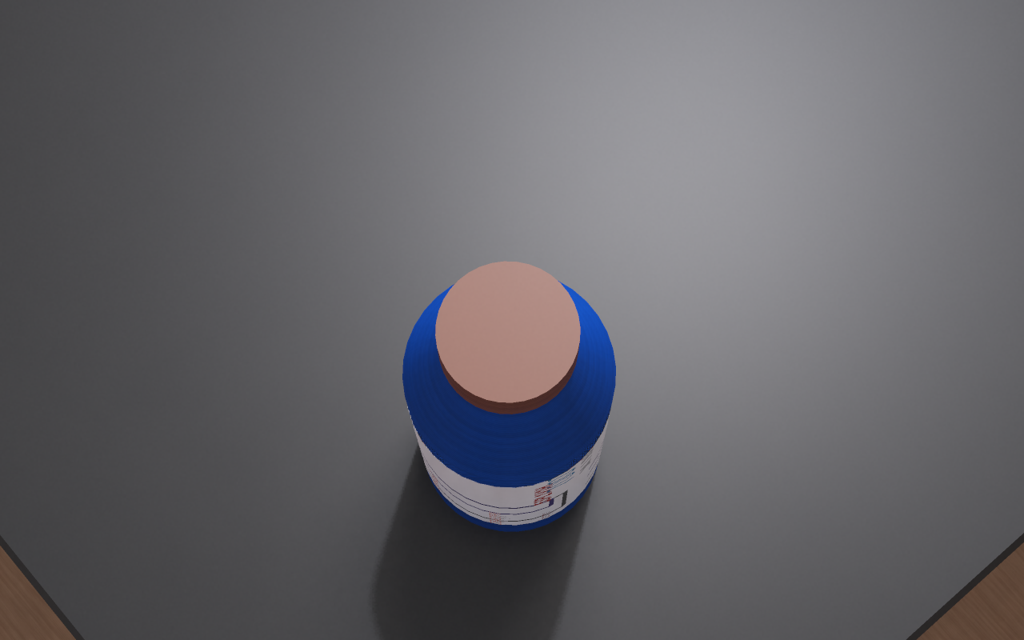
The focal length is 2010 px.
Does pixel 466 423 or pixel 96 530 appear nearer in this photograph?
pixel 466 423

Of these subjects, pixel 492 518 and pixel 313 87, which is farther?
pixel 313 87

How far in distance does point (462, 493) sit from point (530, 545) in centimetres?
5.6

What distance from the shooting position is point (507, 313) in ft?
1.367

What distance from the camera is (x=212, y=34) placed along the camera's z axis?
578 mm

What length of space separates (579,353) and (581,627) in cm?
12.8

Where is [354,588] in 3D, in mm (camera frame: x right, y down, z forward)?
(-43, 72, 542)

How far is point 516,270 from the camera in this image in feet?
1.373

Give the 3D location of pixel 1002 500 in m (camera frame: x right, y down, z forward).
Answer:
(0.133, 0.049, 0.546)

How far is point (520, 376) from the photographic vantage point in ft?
1.357

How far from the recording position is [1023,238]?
1.847 ft

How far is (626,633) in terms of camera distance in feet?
1.768

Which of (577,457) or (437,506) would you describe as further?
(437,506)

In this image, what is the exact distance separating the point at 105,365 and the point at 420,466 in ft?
0.301

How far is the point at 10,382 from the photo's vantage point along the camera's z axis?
1.822 ft

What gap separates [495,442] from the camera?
0.439 meters

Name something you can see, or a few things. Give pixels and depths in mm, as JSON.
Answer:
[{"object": "bottle", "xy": [510, 395], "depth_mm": 413}]

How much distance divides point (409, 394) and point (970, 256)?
0.622 feet
